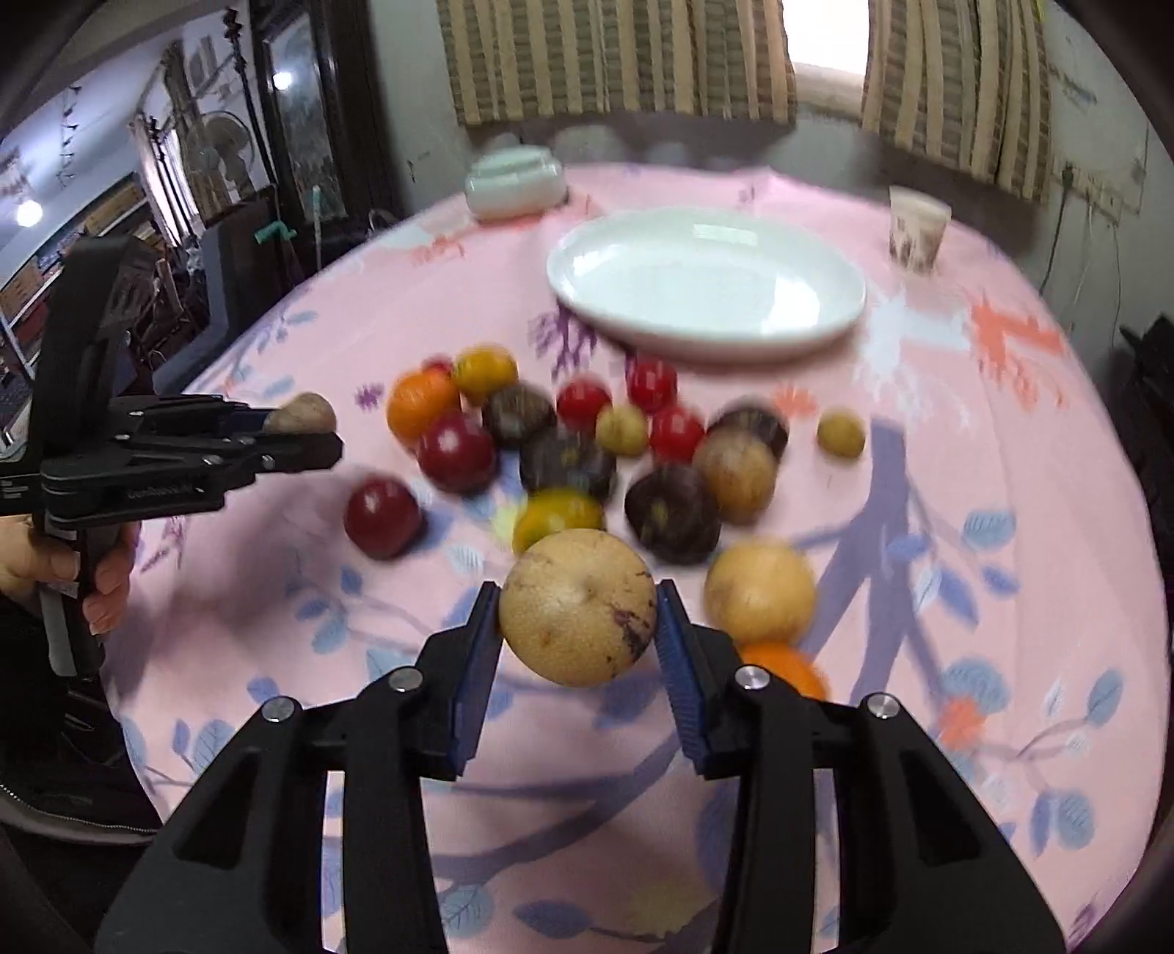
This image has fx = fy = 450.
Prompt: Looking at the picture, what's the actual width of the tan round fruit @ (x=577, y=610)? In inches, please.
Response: Probably around 1.6 inches.

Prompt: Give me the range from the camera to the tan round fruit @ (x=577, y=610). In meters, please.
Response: That's 0.103 meters.

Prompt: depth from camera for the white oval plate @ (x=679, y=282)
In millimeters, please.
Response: Roughly 338 millimeters from the viewpoint.

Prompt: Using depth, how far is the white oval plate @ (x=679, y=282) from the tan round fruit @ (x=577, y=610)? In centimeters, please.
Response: I'd say 31.3 centimeters.

